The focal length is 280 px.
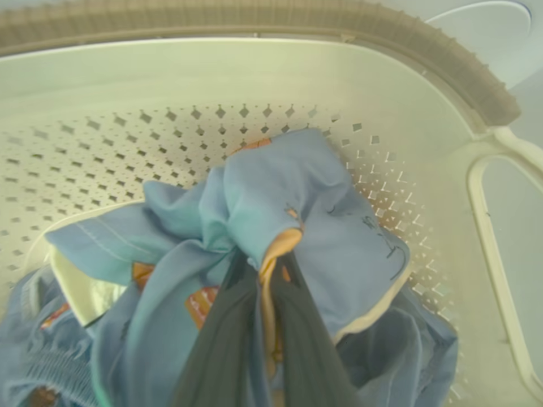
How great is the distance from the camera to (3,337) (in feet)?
0.571

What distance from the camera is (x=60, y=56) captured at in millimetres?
92

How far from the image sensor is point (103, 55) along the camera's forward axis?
96 millimetres

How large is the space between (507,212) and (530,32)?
18.6cm

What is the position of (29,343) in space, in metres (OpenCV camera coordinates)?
(-0.146, 0.085, 0.164)

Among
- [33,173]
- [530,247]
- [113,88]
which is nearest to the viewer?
[113,88]

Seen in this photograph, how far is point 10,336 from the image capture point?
0.569ft

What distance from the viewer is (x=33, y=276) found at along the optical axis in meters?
0.193

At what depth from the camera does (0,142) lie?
0.118 m

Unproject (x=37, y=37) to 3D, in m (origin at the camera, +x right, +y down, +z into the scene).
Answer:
(-0.075, -0.053, 0.085)

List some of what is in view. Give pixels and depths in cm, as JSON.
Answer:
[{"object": "cream basket", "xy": [79, 74], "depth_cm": 10.1}]

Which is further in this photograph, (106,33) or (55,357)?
(55,357)

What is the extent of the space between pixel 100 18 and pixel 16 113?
0.060 m

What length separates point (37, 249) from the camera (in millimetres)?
196

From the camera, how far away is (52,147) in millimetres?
128

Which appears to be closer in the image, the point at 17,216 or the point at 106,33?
the point at 106,33

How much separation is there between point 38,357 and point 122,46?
17.6 centimetres
